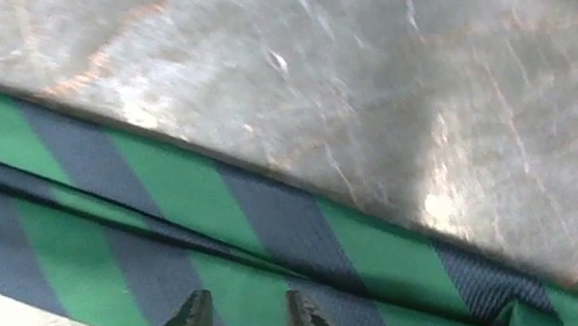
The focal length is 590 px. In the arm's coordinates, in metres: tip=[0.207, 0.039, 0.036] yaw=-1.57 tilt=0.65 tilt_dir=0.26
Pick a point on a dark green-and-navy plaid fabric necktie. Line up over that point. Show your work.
Dark green-and-navy plaid fabric necktie: at (95, 222)
Going straight down, the gripper lands at: (265, 270)
Offset right in the image ≈ -0.054 m
Offset up in the image ≈ 0.012 m
Image right, in the arm's axes = (cos(yaw), sin(yaw)) = (cos(-1.57), sin(-1.57)) = (0.001, -1.000)
Image up, in the arm's axes = (-sin(yaw), cos(yaw)) = (1.000, 0.001)
Move = offset right · image right + offset up · image up = -0.054 · (0.001, -1.000) + 0.012 · (1.000, 0.001) = (0.012, 0.054) m
Goal = tip + move = (0.207, 0.039) + (0.012, 0.054) = (0.219, 0.093) m
Length of the move = √(0.012² + 0.054²) = 0.055 m
Lined up before moving (within 0.02 m)? 0.055 ≥ 0.02, so no
